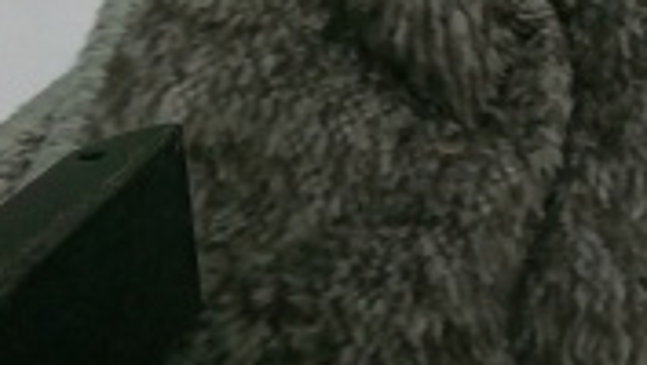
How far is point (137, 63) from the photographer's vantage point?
12.9 centimetres

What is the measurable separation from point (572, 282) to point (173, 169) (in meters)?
0.052

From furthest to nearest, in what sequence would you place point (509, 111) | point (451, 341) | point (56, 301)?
point (509, 111) → point (451, 341) → point (56, 301)

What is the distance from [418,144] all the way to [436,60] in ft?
0.044

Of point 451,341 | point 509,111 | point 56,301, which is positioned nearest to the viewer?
point 56,301

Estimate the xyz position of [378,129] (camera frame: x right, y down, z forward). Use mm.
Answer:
(9, -8, 125)

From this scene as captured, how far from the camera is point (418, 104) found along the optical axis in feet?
0.418

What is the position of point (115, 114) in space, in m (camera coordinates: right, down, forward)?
(-0.030, -0.010, 0.126)

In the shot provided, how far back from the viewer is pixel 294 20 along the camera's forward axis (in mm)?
131

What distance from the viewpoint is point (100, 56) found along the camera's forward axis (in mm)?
131

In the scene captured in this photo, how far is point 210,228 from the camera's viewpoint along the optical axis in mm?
123

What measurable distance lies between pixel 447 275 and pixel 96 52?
0.067 m

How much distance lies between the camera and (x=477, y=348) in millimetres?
100

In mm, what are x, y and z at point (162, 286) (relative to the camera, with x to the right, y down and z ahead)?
(-16, 10, 87)

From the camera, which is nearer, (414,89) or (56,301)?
(56,301)

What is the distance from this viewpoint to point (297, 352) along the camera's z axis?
9.8cm

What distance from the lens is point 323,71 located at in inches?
5.05

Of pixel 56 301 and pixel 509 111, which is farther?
pixel 509 111

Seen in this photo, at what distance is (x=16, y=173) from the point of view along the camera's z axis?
10.9 cm

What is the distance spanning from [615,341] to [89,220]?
0.204 feet

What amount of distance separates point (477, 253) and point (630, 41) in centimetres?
3.9

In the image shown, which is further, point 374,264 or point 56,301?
point 374,264
